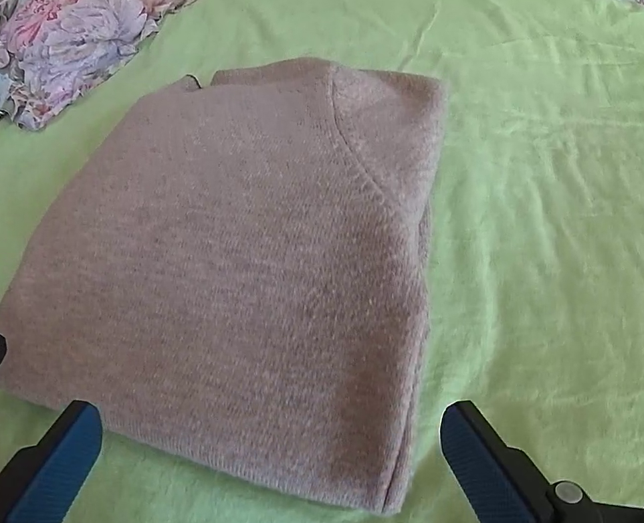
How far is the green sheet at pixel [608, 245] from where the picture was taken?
204mm, roughly.

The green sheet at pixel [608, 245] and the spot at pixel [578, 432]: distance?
The distance is about 118mm.

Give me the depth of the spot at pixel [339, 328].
Around 158mm.

